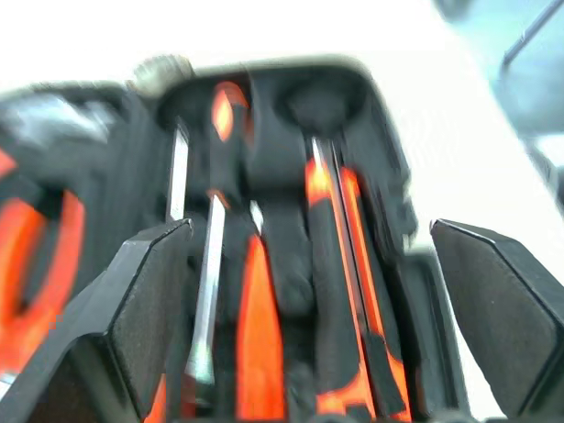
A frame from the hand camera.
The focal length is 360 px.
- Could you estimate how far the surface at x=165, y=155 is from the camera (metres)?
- 0.206 metres
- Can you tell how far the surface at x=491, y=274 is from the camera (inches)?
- 2.9 inches
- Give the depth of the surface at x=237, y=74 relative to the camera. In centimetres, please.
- 23.1 centimetres
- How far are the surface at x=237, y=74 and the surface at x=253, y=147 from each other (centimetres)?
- 5.7 centimetres
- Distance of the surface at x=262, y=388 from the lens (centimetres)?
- 14.2 centimetres
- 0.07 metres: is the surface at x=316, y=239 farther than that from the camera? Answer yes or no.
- yes
